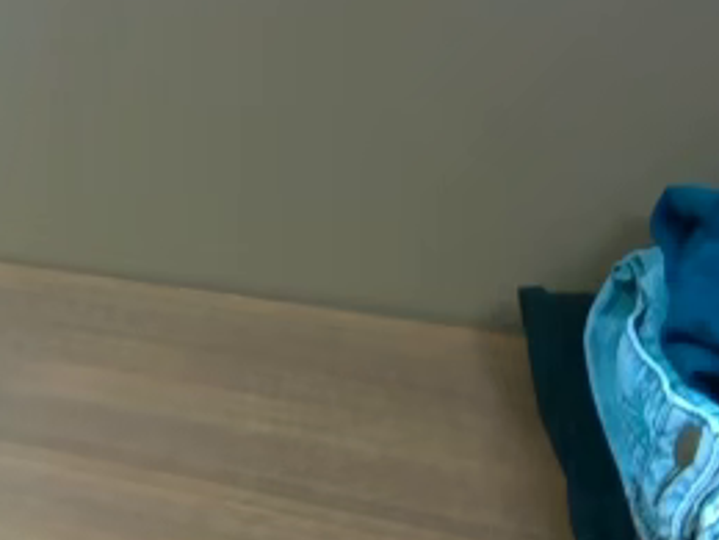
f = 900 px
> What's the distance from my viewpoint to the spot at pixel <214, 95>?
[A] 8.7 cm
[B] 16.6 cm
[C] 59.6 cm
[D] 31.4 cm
C
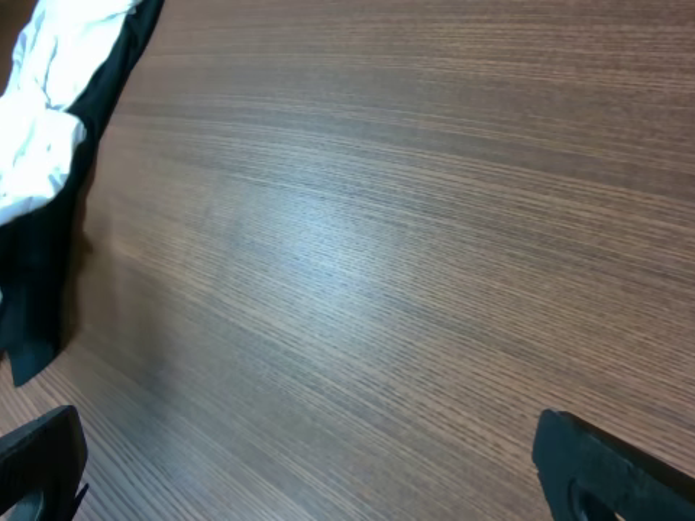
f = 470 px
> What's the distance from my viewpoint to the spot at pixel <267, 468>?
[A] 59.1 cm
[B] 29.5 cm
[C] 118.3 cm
B
